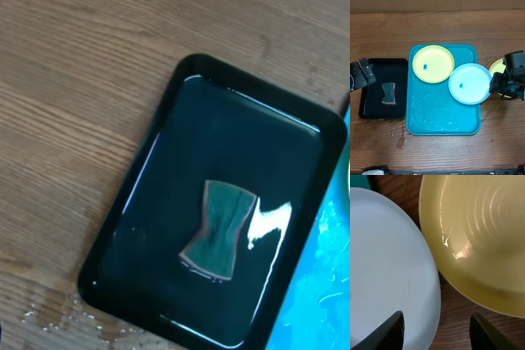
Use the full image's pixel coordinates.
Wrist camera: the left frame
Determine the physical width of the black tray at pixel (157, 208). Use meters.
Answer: About 0.192 metres.
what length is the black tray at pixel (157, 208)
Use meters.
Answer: 0.279 metres or so.
